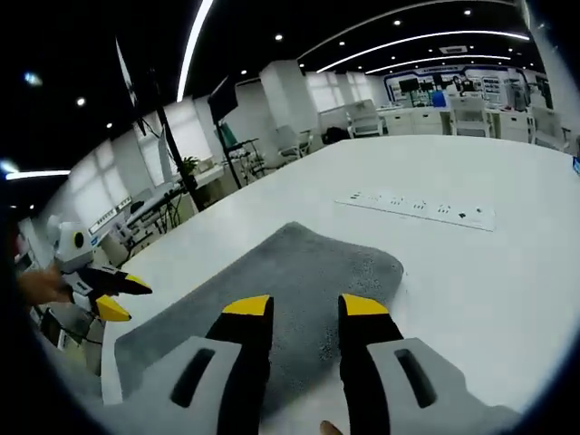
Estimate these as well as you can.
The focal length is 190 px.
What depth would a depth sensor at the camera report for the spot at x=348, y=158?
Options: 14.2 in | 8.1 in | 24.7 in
24.7 in
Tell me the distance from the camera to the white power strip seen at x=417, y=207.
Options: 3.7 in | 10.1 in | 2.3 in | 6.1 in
10.1 in
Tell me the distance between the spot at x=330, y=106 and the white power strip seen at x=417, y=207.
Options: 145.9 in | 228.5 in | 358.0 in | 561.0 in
228.5 in
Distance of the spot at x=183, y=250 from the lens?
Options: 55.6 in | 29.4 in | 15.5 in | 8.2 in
15.5 in
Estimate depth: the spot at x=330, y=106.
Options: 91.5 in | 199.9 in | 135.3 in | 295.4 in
199.9 in
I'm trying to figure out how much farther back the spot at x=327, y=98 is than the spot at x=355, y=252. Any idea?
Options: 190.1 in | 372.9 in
190.1 in
